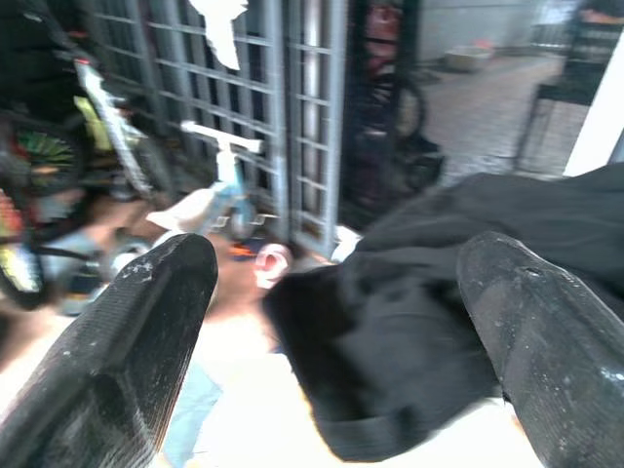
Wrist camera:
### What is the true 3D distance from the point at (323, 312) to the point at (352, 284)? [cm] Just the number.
3.0

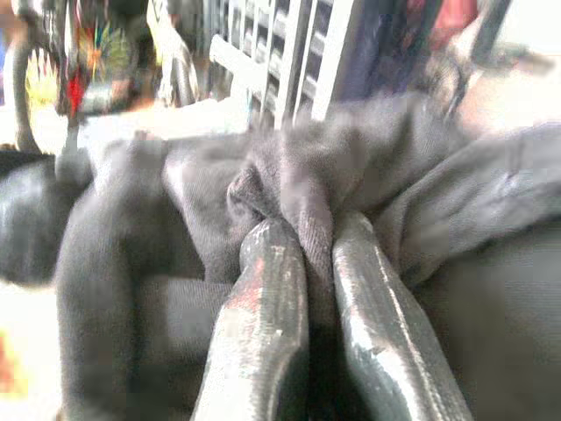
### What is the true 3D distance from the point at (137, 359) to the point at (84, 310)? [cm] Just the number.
1.6

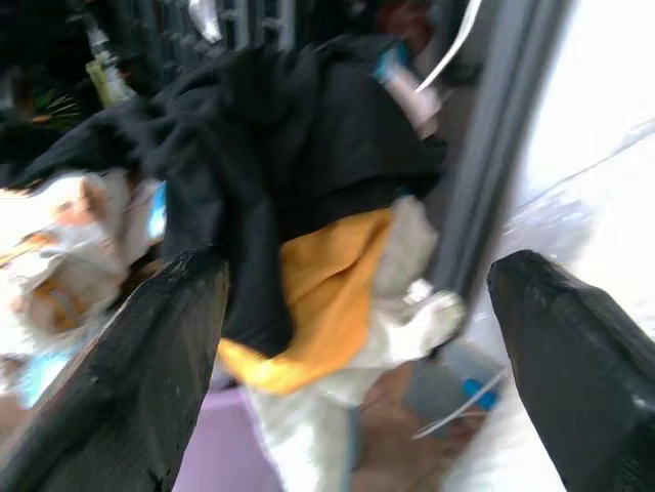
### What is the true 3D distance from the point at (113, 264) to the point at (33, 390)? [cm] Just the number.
10.3

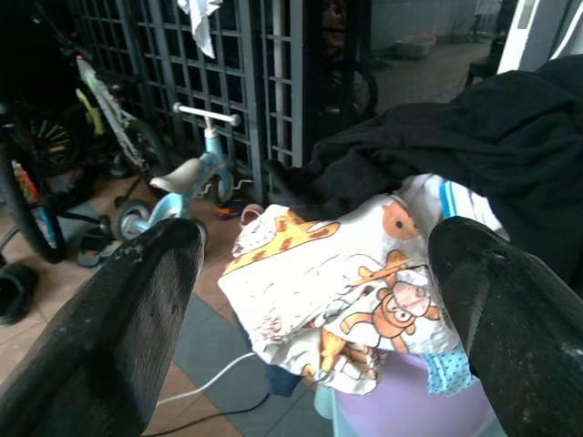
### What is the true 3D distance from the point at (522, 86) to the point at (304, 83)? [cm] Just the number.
92.8

